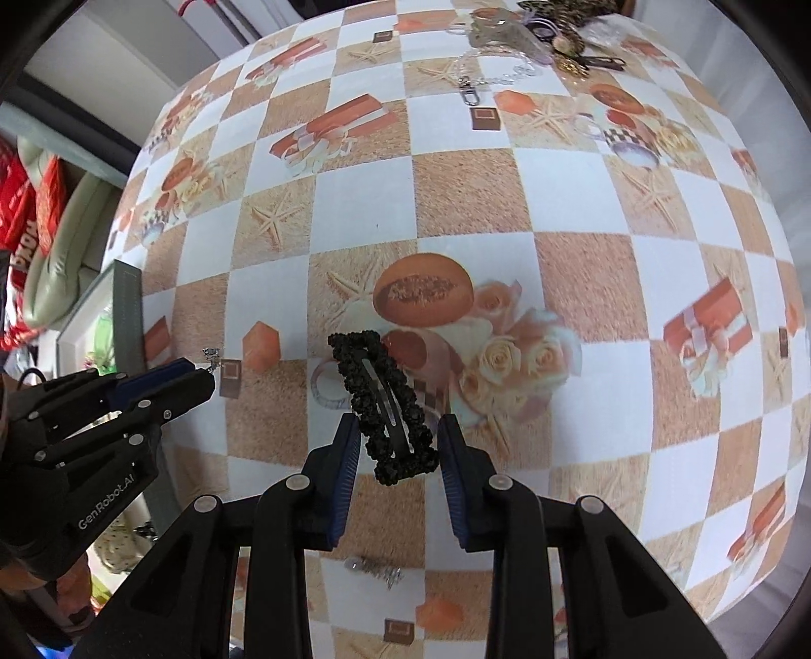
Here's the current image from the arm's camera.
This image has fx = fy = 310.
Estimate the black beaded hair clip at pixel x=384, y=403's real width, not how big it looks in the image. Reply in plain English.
Width-wise, the black beaded hair clip at pixel x=384, y=403 comes in at 2.6 centimeters.
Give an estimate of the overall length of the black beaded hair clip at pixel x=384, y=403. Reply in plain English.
Lengthwise, the black beaded hair clip at pixel x=384, y=403 comes in at around 6.7 centimeters.
